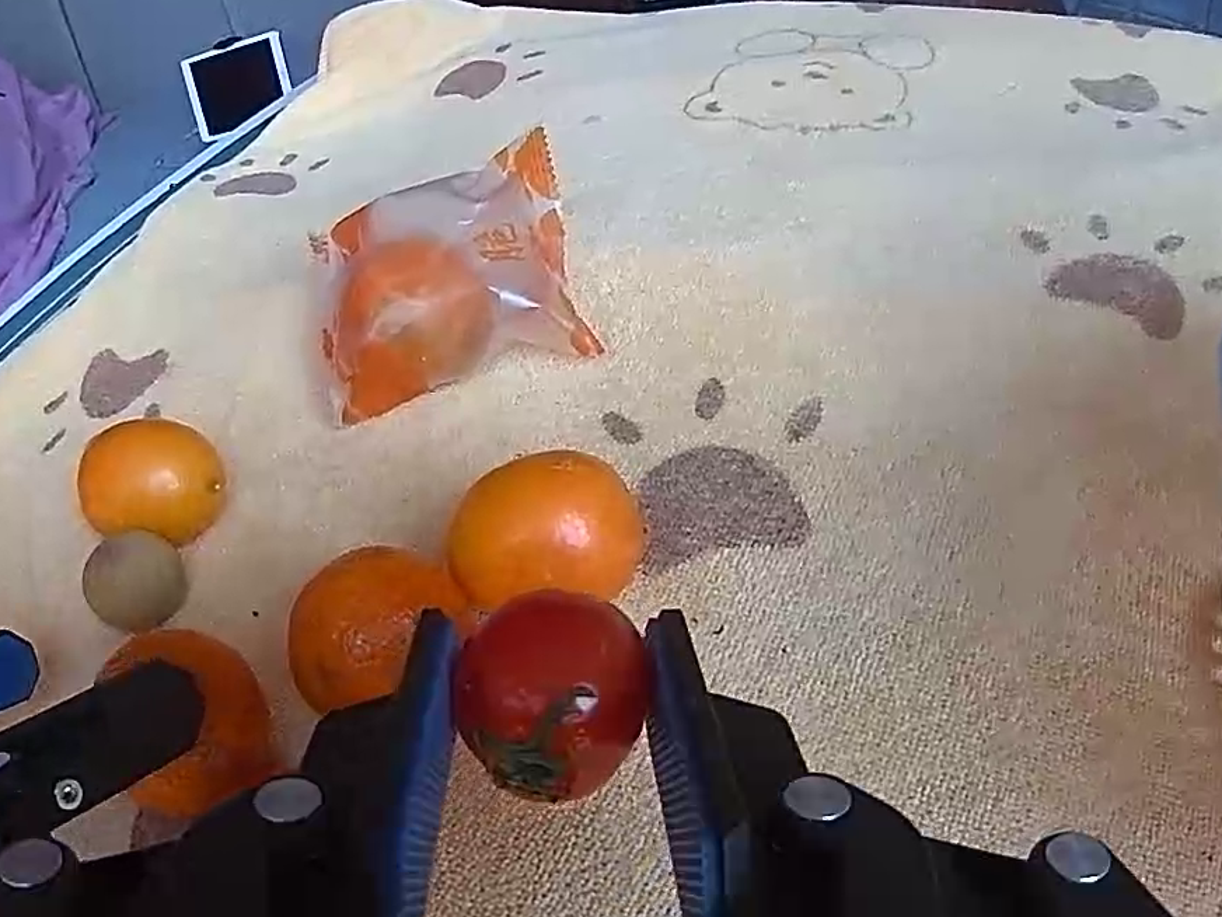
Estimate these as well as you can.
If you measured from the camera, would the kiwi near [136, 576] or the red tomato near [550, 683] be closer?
The red tomato.
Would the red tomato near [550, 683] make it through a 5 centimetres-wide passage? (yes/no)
Yes.
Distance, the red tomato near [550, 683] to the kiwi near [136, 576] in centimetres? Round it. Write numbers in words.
Fourteen centimetres.
